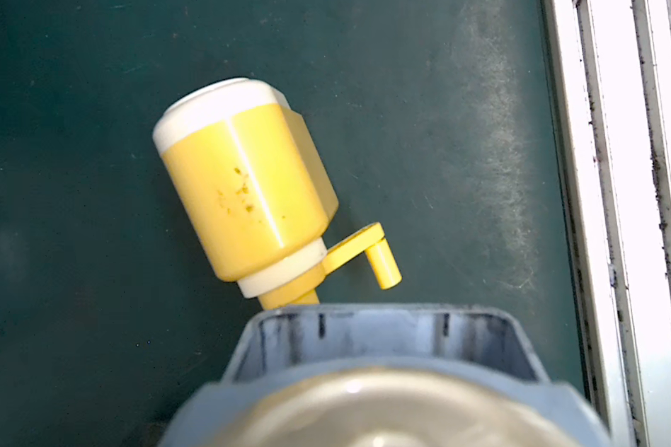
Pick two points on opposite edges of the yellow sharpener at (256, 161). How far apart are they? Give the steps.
Actual size ≈ 7.8 cm
Opposite edges: (220, 82), (315, 287)
Apparent size = √((315 − 220)² + (287 − 82)²) = 226 px
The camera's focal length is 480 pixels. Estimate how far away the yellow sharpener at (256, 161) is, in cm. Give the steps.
Depth = focal length × actual size ÷ apparent size = 480 × 7.8 ÷ 226 = 16.6 cm
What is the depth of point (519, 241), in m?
0.250
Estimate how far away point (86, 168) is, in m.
0.244
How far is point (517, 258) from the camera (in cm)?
25.1
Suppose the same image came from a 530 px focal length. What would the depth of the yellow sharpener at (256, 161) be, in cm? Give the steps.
Depth = focal length × actual size ÷ apparent size = 530 × 7.8 ÷ 226 = 18.3 cm
